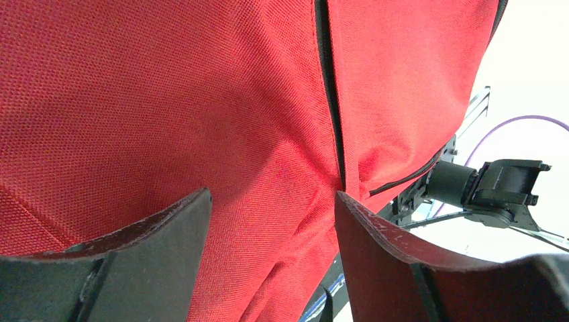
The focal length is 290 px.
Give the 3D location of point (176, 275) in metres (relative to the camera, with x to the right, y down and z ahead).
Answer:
(-0.038, 0.040, 0.101)

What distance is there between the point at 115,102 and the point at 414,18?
20.1cm

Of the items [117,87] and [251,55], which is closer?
[117,87]

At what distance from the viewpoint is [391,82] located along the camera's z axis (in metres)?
0.220

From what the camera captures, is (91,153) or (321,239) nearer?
(91,153)

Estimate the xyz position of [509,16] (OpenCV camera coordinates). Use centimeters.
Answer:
(40.5, -26.2, 51.3)

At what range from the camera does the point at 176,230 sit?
0.101 m

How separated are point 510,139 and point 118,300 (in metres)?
0.757

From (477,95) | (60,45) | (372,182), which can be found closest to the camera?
(60,45)

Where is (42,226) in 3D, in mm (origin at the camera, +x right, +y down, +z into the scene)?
(-91, 24, 108)

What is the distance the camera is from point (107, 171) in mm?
117

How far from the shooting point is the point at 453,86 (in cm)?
25.3

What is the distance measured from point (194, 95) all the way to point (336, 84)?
0.271 ft

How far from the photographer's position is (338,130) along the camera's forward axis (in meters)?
0.184

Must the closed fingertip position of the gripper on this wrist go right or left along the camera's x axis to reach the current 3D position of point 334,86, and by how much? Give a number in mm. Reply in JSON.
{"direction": "right", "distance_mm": 36}

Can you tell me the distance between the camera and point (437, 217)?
44.8cm

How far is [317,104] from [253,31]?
0.057 m

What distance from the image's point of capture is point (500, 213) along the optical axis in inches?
14.03

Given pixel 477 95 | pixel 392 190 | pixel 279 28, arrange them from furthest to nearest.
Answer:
pixel 477 95 → pixel 392 190 → pixel 279 28

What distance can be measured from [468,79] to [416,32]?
8.9cm

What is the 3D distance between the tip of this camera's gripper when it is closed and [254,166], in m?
0.024

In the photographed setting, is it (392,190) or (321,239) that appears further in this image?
(392,190)

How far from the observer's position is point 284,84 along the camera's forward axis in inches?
6.11

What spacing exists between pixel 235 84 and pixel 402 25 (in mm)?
136

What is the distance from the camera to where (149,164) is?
0.128m

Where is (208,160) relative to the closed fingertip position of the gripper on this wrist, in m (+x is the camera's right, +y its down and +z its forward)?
(-0.032, -0.019, -0.003)

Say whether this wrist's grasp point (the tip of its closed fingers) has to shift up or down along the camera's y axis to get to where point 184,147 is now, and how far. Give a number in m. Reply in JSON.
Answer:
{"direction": "up", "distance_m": 0.024}
